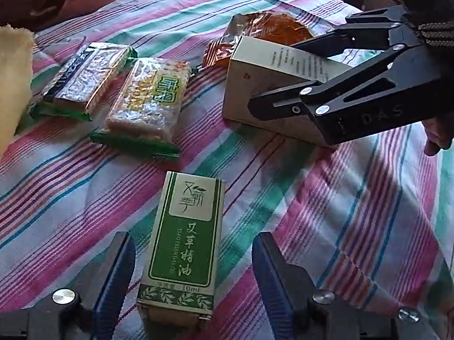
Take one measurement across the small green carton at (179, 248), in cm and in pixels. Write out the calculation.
Actual span ≈ 3.0 cm
Edge pixels: (149, 244), (218, 255)
Span in the image = √((218 − 149)² + (255 − 244)²) = 70 px
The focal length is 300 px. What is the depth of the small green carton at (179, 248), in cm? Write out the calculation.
Distance from the camera = focal length × actual span / span in the image = 300 × 3.0 / 70 = 12.9 cm
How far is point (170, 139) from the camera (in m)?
0.197
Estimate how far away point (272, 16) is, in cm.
25.6
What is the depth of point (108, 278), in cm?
8.7
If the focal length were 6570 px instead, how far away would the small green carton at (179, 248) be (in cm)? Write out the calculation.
Distance from the camera = focal length × actual span / span in the image = 6570 × 3.0 / 70 = 281.6 cm
